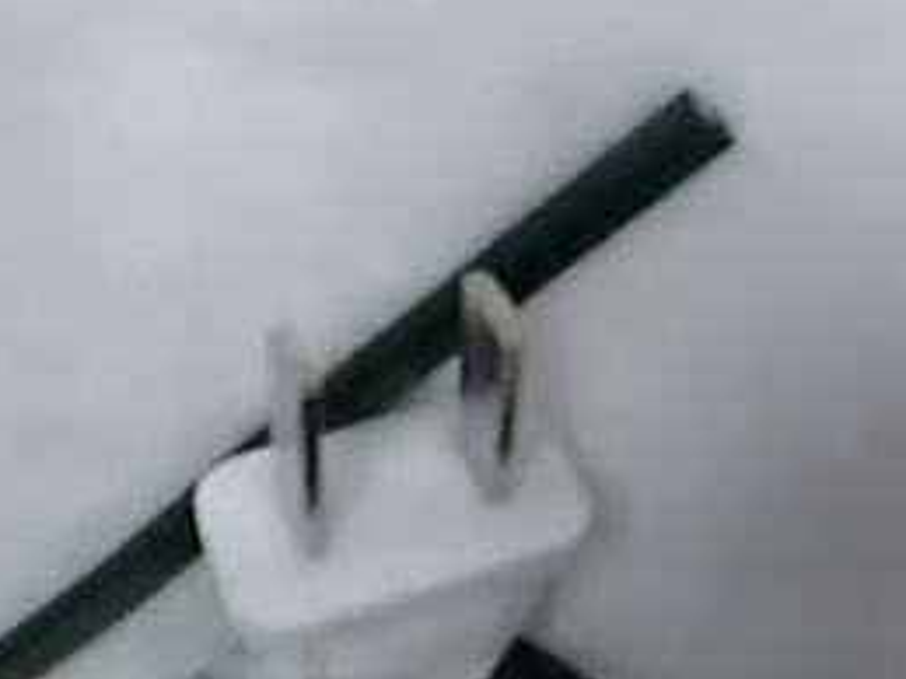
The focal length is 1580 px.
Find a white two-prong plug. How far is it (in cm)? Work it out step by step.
Position in the image: (383, 551)
Edges: (231, 621), (589, 510)
Size in pixels = √((589 - 231)² + (621 - 510)²) = 375 px
Actual size ≈ 2.6 cm
Depth = focal length × actual size / size in pixels = 1580 × 2.6 / 375 = 11.0 cm
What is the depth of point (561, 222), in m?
0.104
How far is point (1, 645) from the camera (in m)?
0.130
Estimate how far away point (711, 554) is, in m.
0.124
